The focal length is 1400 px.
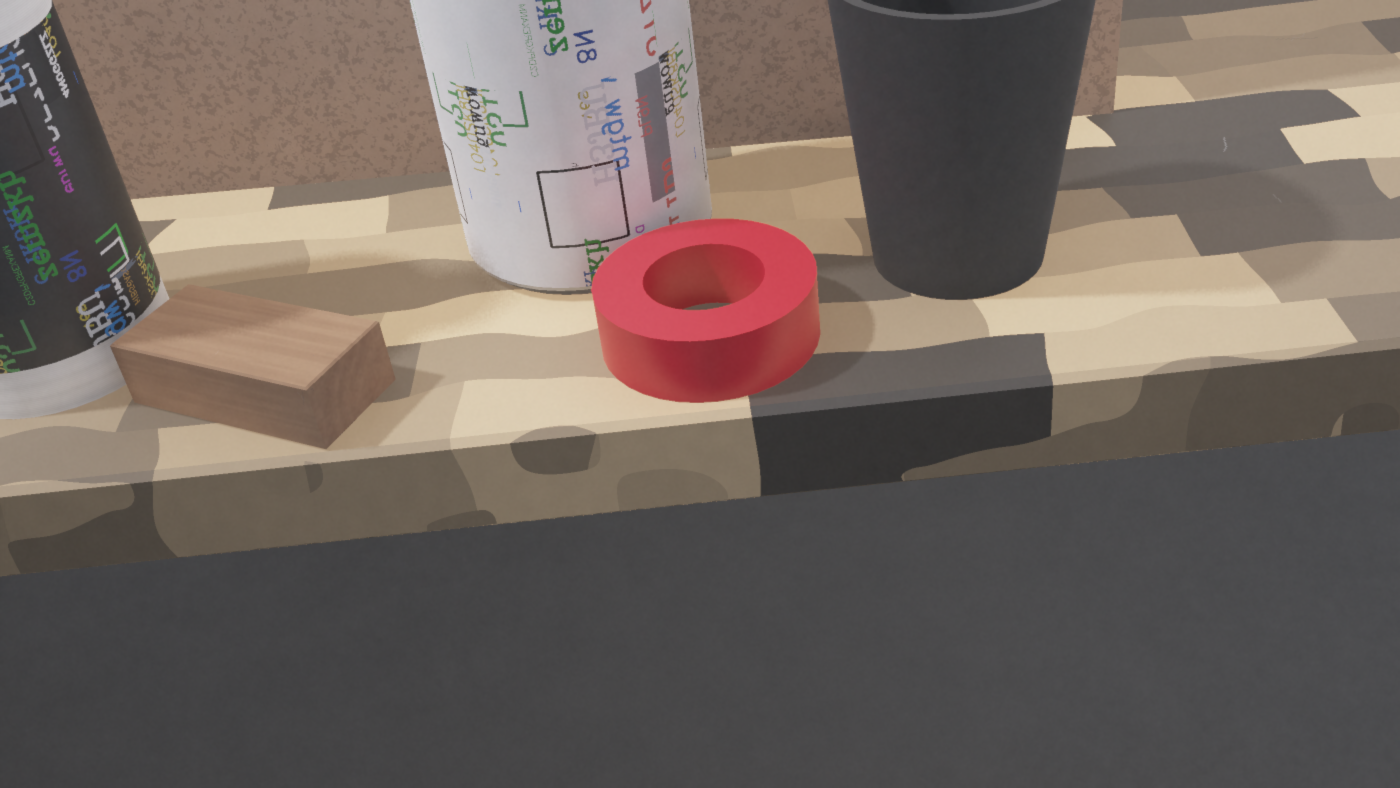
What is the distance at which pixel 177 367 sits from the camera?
358 millimetres

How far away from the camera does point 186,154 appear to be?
0.47 metres

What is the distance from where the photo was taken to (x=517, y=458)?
353 millimetres

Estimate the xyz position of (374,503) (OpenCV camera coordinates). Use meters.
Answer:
(-0.084, 0.028, 0.360)

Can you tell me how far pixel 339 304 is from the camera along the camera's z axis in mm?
407

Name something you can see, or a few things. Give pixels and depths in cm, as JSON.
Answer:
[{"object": "block", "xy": [256, 364], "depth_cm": 35.0}]

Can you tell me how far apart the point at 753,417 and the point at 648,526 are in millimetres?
927

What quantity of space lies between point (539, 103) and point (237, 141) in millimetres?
152

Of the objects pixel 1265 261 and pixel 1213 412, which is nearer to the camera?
pixel 1213 412

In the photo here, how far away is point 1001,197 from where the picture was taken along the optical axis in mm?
354

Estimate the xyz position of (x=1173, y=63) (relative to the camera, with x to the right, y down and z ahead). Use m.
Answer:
(0.161, -0.112, 0.476)

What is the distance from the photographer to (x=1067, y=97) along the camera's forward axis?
34.6 cm

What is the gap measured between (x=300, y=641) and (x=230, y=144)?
811mm

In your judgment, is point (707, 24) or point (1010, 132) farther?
point (707, 24)

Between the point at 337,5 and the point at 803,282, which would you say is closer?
the point at 803,282

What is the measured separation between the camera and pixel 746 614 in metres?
1.17

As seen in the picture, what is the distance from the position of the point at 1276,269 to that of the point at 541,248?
0.20 metres

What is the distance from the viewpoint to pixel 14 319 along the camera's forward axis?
359 mm
